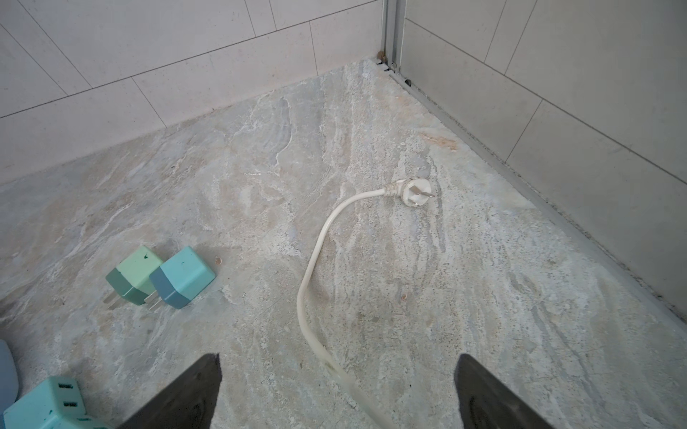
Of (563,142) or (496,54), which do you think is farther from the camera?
(496,54)

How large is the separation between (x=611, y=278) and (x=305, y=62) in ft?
1.723

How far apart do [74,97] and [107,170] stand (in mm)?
121

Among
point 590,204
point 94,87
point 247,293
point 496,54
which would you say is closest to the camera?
point 247,293

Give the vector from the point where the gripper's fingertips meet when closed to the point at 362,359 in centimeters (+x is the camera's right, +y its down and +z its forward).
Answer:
(2.8, 5.1, 11.0)

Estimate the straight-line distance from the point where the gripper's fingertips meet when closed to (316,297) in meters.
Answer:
0.143

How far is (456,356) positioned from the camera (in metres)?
0.196

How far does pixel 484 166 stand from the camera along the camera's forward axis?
0.296 meters

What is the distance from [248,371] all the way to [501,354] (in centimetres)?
21.1

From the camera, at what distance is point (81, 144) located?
0.432m

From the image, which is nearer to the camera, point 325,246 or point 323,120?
point 325,246

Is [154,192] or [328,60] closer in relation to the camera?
[154,192]

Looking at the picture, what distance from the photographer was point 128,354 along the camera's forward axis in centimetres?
23.0

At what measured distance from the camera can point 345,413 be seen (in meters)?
0.186

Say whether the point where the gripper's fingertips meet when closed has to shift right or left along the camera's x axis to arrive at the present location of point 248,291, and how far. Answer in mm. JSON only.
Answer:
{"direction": "left", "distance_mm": 84}

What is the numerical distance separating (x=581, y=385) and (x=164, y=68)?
0.628 metres

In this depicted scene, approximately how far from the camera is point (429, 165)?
308 mm

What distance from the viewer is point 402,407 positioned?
7.23 inches

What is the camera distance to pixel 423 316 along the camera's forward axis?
215mm

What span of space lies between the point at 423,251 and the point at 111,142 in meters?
0.567

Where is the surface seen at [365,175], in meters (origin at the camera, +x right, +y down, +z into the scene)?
(0.044, -0.066, 0.312)

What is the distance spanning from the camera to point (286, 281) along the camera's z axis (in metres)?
0.250

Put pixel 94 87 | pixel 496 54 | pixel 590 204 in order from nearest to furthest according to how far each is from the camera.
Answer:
pixel 590 204 < pixel 496 54 < pixel 94 87

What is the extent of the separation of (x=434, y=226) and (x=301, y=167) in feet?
0.617

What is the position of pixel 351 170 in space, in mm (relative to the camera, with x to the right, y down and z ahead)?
(27, -75, 320)

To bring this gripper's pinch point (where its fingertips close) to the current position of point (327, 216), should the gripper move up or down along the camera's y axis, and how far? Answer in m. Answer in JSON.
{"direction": "up", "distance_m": 0.066}

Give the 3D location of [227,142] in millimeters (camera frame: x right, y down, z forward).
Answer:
(-166, -132, 386)
